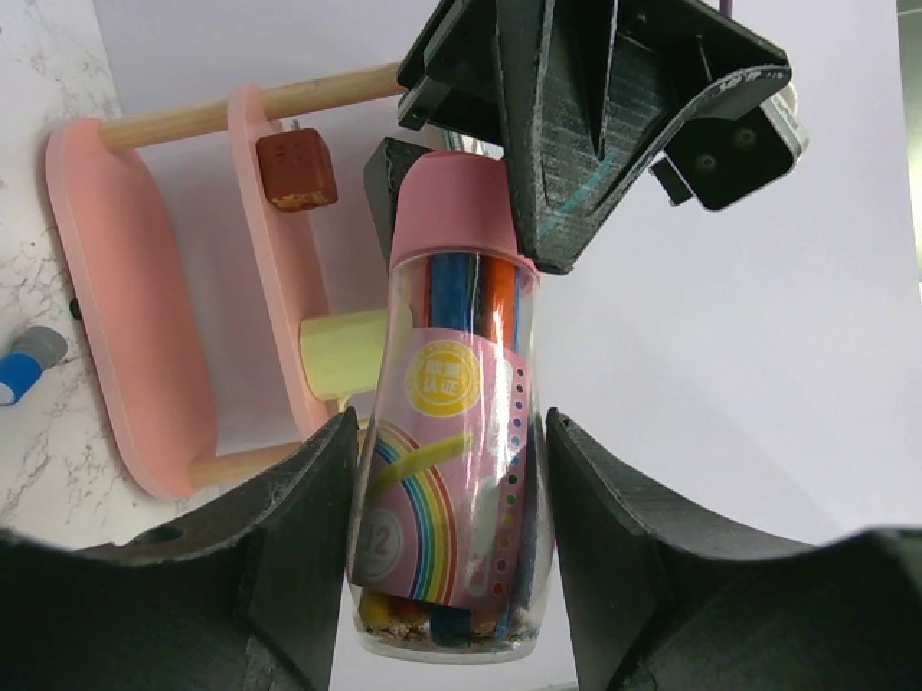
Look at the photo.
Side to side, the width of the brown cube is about 0.063 m.
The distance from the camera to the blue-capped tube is 0.409 m.
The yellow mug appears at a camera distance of 0.525 m.
